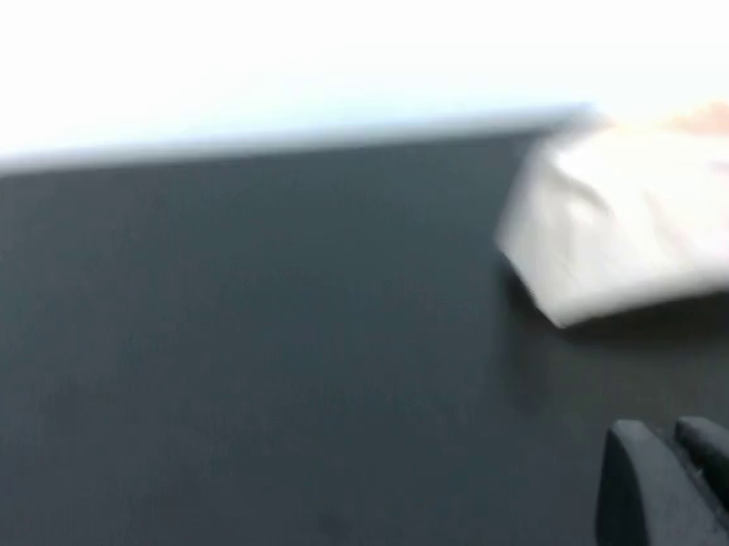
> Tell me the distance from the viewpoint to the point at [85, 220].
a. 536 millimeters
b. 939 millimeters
a.
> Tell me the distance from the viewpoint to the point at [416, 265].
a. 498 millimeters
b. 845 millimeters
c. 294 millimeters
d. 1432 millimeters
a.
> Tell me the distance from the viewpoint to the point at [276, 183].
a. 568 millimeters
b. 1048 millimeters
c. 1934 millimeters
a.
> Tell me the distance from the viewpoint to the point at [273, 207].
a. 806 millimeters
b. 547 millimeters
b.
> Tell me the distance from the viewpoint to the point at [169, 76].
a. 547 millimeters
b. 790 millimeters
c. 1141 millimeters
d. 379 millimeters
a.
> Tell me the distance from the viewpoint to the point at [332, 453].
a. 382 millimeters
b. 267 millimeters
a.
